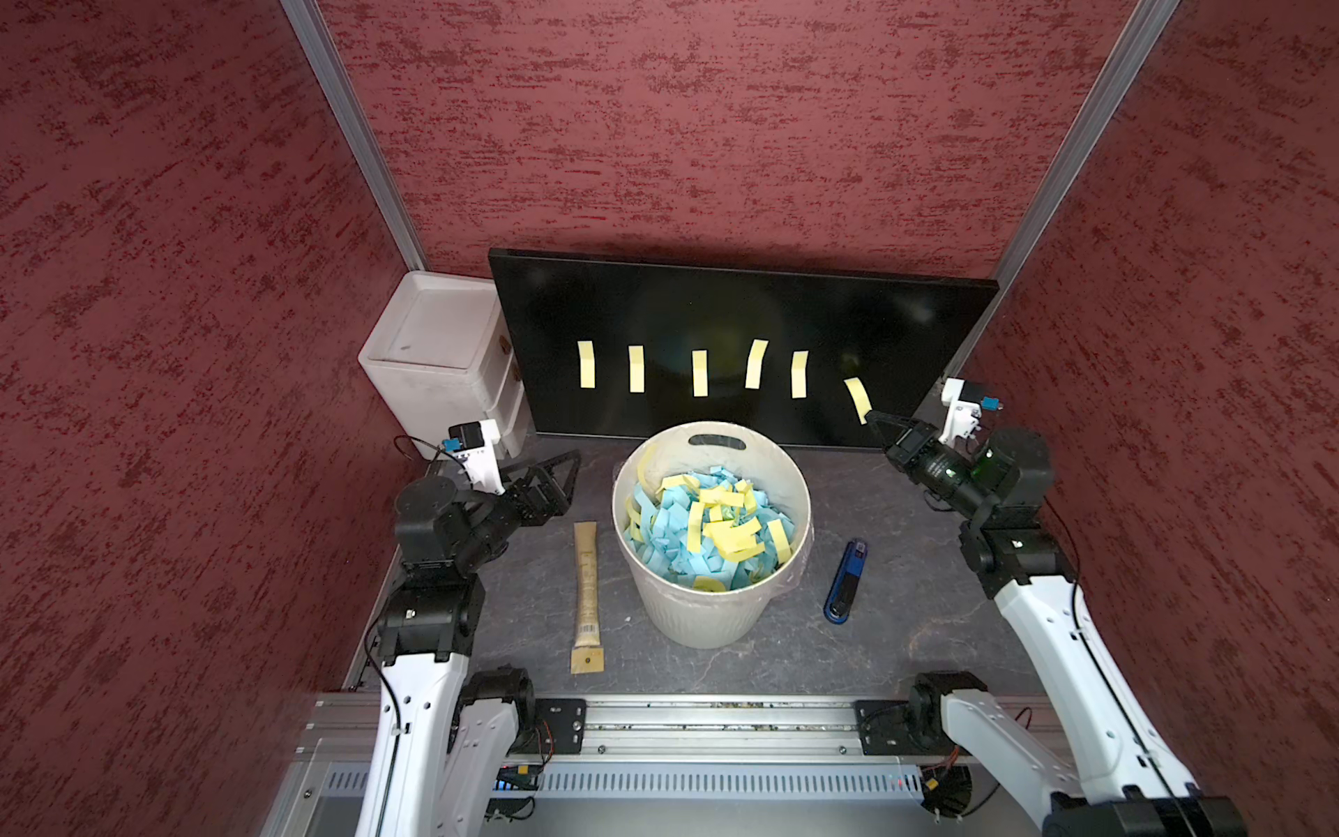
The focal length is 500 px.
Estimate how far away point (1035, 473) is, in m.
0.51
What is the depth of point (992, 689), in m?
0.66
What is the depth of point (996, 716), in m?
0.59
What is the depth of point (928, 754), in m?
0.72
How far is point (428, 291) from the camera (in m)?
1.04
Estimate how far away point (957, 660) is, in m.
0.82
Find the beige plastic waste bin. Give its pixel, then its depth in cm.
(692, 617), 68.7 cm
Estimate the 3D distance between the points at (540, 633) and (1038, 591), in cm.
71.0
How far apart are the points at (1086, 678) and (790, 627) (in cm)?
46.4
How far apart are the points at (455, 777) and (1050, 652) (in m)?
0.61
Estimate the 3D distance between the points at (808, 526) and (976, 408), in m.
0.26
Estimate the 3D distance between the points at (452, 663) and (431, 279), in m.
0.81
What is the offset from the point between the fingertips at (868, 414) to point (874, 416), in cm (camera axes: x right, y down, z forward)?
0.5, 0.3, -0.9
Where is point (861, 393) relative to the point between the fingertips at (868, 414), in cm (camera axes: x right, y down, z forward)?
-0.5, -3.1, 1.4
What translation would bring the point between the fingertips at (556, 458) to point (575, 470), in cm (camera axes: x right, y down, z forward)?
3.5, 1.1, -4.5
